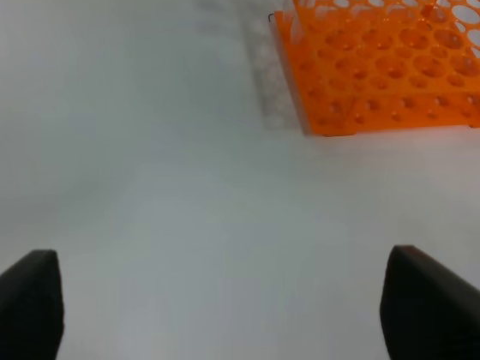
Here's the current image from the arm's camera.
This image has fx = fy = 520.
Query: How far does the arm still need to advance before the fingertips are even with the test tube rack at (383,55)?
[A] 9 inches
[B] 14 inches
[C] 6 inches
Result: B
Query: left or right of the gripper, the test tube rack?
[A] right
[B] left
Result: A
